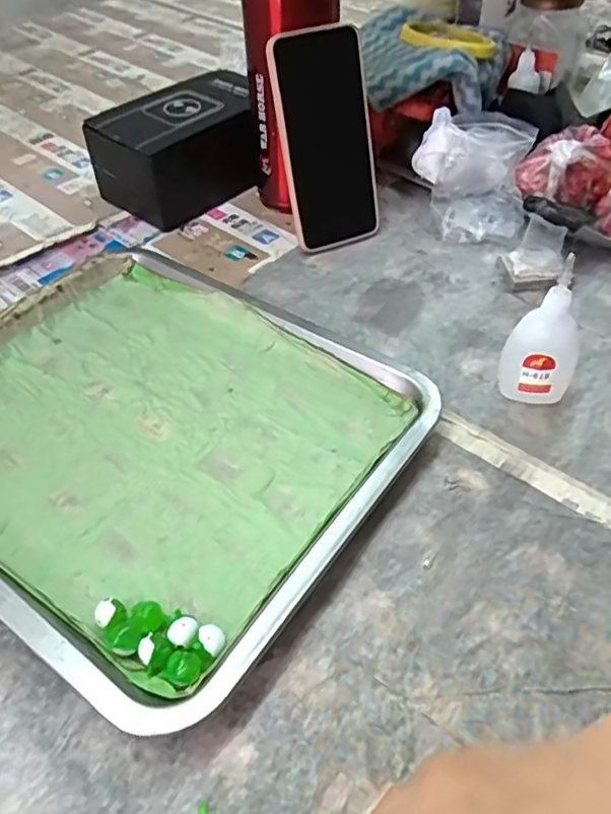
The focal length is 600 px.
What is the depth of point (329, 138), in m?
0.486
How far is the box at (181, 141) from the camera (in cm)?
57.9
